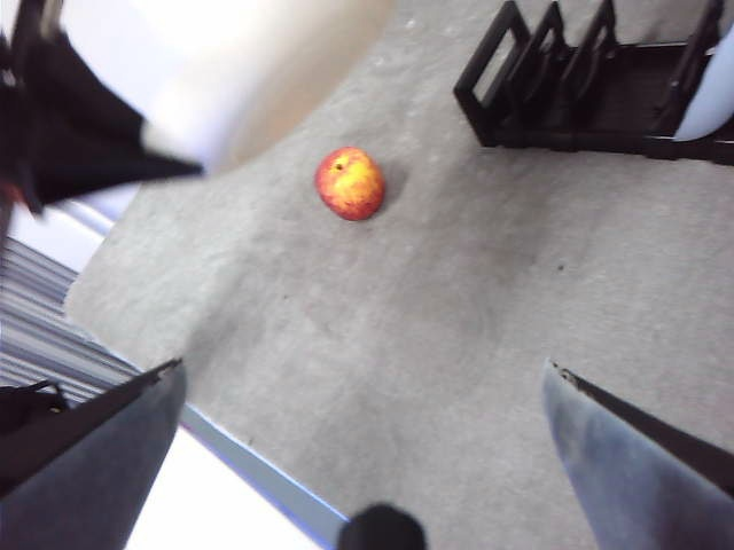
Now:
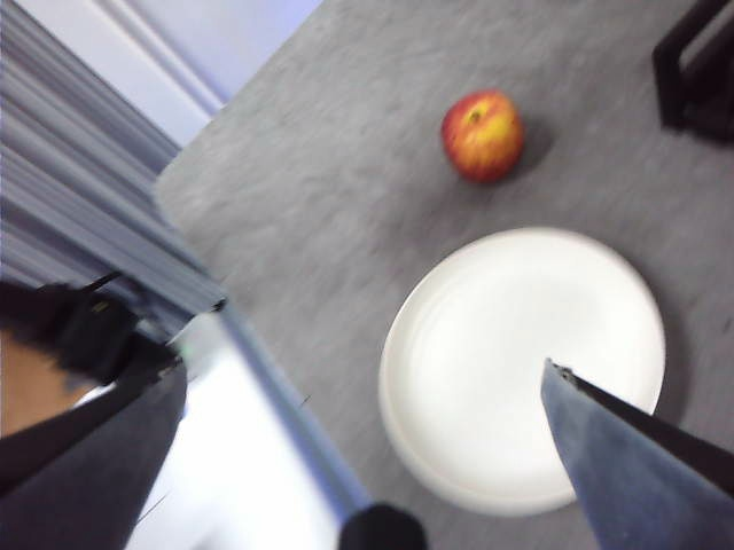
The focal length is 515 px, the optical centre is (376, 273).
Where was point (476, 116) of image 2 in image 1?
[339, 166]
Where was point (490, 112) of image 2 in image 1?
[350, 161]
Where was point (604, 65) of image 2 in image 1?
[431, 113]
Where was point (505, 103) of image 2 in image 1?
[360, 152]
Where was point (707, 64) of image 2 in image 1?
[496, 93]
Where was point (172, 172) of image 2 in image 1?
[79, 288]
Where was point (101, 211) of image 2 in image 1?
[2, 358]
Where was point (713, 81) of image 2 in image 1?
[505, 104]
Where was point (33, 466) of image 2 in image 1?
on the gripper
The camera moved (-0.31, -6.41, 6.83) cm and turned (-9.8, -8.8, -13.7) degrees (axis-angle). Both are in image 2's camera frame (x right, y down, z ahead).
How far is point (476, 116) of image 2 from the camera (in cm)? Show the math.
Same point in image 1: (339, 166)
Lens distortion: small
Without the rotation = (339, 166) rotated by (9.8, 8.8, 13.7) degrees = (457, 73)
Parallax in y = 73 − 116 = -43 px
Pixels from centre = 73 − 273 = -200 px
Depth = (focal length × move down − pixels from centre × move ahead) / parallax = (515 × (-6.41) − (-200) × 6.83) / (-43) = (-3301.15 − (-1366)) / (-43) = -1935.15 / (-43) = 45.0 cm
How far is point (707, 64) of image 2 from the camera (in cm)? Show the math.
Same point in image 1: (496, 93)
Lens distortion: small
Without the rotation = (496, 93) rotated by (9.8, 8.8, 13.7) degrees = (653, 23)
Parallax in x = 653 − 707 = -54 px
Pixels from centre = 653 − 376 = 277 px
Depth = (focal length × move right − pixels from centre × move ahead) / parallax = (515 × (-0.31) − 277 × 6.83) / (-54) = (-159.65 − 1891.91) / (-54) = -2051.56 / (-54) = 38.0 cm
